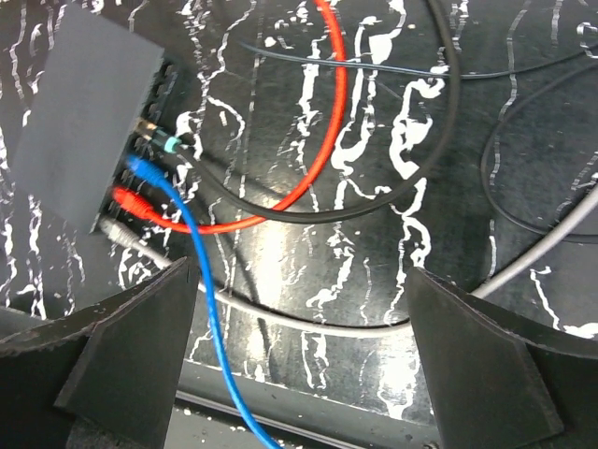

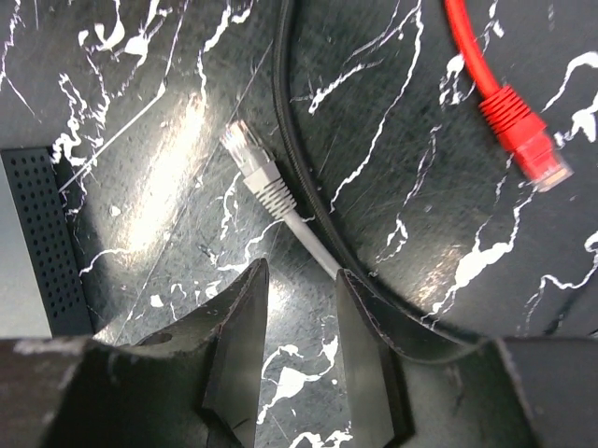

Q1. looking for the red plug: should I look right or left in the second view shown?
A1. right

